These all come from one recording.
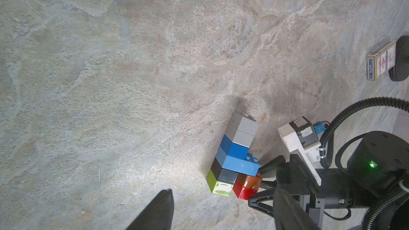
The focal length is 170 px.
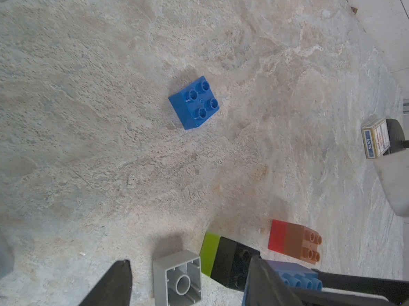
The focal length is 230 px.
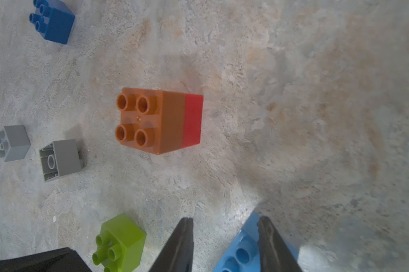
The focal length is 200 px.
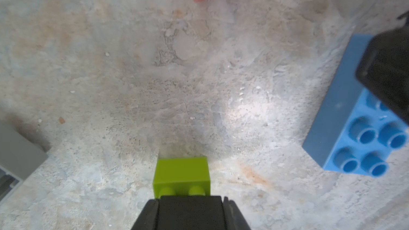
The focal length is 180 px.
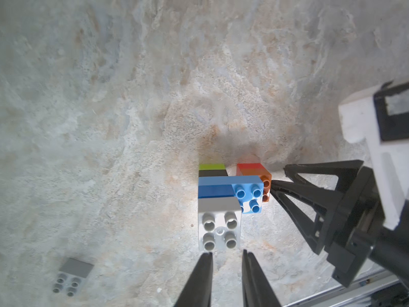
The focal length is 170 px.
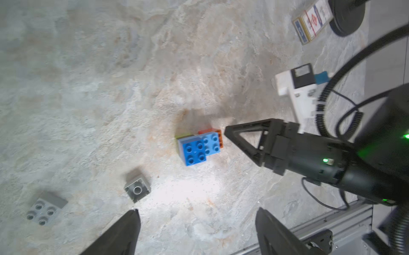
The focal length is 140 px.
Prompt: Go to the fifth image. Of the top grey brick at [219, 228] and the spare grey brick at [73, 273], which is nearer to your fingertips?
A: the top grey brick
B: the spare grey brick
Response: A

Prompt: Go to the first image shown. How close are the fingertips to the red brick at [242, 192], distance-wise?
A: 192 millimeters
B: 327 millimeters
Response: A

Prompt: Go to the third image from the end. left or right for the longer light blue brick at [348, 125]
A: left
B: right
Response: B

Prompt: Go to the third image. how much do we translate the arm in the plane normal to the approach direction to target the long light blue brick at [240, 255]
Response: 8 millimeters right and 18 millimeters down

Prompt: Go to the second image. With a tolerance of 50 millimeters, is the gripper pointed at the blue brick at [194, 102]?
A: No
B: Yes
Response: B

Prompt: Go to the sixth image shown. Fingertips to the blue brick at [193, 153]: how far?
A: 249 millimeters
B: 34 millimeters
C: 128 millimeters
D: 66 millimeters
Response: C

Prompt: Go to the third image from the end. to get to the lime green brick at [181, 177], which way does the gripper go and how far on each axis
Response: 6 millimeters left, 13 millimeters up and 7 millimeters forward

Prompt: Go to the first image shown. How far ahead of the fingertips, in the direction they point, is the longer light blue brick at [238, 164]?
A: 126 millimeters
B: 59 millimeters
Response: A

